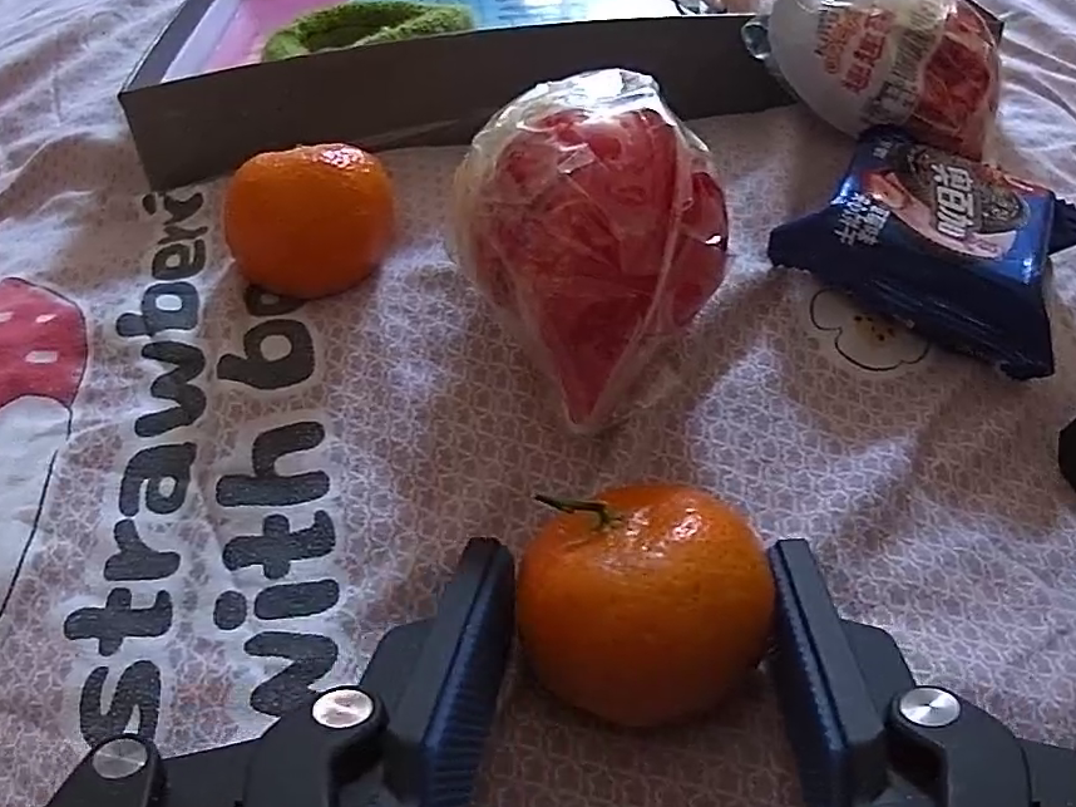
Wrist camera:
(1) Would sliding the dark snack packet at (939, 244) leftward in the image start closing the horizontal gap to the tangerine at (646, 589)?
Solution: yes
(2) Which direction, left or right as seen in the image, should the dark snack packet at (939, 244) be nudged to get it farther from the tangerine at (646, 589)?
Solution: right
